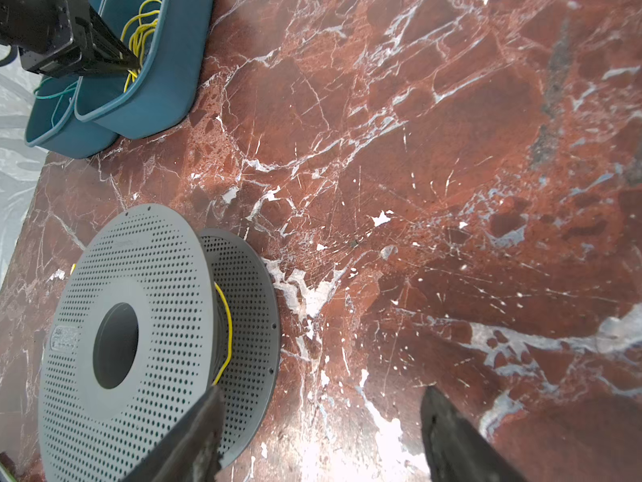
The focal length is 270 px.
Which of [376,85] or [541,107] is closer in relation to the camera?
[541,107]

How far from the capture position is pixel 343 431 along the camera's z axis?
17.3 centimetres

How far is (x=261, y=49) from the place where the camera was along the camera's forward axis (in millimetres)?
304

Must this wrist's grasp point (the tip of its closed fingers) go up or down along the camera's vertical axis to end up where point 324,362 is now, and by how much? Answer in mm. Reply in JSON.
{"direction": "down", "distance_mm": 28}

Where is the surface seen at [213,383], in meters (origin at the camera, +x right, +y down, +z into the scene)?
(-0.087, 0.108, 0.218)

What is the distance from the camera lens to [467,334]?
15.5 centimetres

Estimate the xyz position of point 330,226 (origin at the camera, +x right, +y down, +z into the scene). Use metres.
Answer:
(0.007, -0.011, 0.212)

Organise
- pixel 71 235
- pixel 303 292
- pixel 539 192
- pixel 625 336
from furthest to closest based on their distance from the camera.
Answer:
pixel 71 235, pixel 303 292, pixel 539 192, pixel 625 336

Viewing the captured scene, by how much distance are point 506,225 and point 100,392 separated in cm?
28.3

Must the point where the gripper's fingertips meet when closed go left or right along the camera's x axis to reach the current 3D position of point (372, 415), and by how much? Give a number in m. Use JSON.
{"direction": "right", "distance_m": 0.034}

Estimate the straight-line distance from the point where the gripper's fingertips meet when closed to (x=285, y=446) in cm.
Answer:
12.6

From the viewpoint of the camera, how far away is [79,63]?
11.90 inches

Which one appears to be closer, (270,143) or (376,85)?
(376,85)

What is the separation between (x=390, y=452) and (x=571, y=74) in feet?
0.766

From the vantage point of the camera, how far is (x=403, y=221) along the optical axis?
18.7cm

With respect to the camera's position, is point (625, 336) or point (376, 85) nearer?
point (625, 336)

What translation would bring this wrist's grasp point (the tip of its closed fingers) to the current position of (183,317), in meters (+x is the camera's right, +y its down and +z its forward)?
(-0.083, -0.007, 0.073)

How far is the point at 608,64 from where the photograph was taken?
0.511 ft

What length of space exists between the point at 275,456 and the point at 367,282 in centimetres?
13.1

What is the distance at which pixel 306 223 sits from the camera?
22.3 centimetres

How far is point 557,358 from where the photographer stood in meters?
0.136

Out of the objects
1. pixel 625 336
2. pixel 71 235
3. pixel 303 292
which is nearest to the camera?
pixel 625 336

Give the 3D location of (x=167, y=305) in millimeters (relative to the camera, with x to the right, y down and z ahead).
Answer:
(-100, 39, 175)

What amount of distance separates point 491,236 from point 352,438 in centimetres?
14.4

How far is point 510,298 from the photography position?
0.493 ft

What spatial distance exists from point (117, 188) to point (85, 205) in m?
0.085

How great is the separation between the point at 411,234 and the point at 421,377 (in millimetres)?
82
